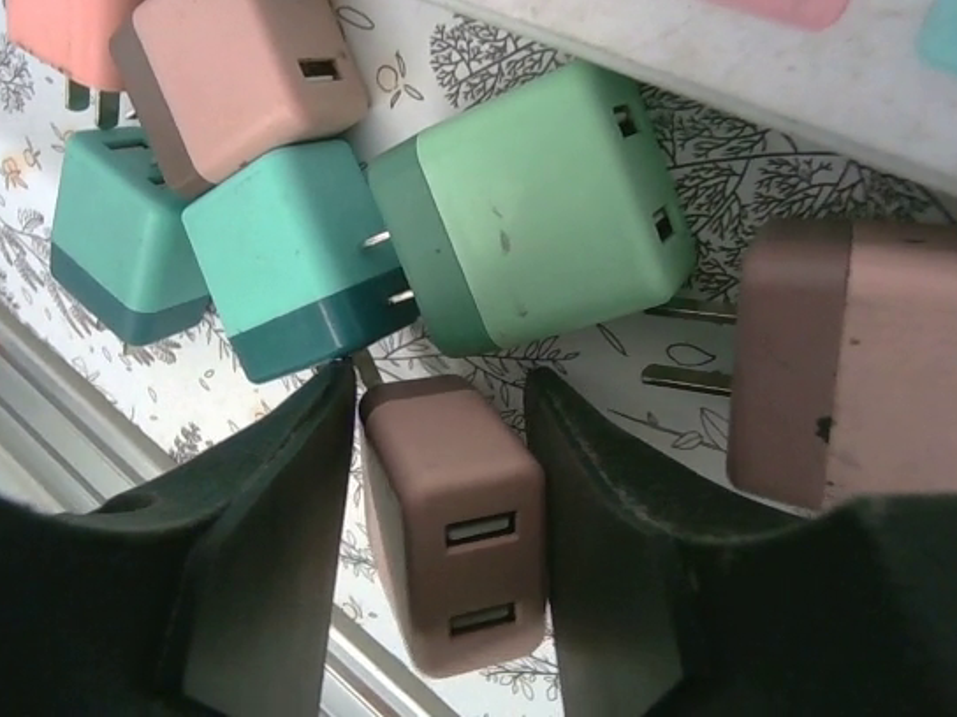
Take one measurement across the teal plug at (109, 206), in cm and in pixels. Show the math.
Physical size ≈ 5.7 cm
Endpoints: (89, 131), (146, 344)
Size in pixels = √((146 − 89)² + (344 − 131)²) = 220 px
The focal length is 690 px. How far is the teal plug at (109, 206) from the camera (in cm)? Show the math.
Depth = focal length × physical size / size in pixels = 690 × 5.7 / 220 = 17.9 cm
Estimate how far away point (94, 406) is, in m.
0.259
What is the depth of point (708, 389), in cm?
13.1
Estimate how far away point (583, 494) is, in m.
0.088
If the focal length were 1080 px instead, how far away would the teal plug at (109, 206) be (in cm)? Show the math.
Depth = focal length × physical size / size in pixels = 1080 × 5.7 / 220 = 28.0 cm
